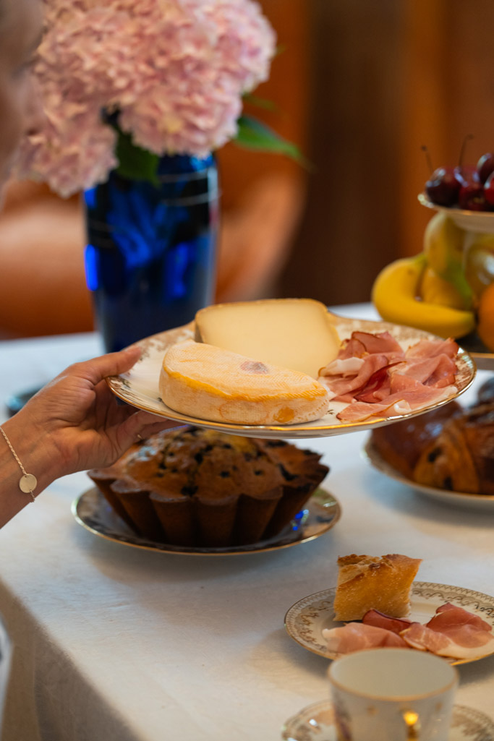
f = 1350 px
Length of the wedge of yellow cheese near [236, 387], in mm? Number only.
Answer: 126
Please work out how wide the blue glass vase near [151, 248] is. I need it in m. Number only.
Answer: 0.144
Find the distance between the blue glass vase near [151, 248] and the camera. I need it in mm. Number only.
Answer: 1443
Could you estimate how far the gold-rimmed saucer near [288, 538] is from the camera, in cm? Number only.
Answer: 111.8
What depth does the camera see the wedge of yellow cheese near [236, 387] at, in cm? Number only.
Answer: 99.5
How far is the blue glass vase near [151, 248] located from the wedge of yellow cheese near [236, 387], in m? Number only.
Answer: 0.480
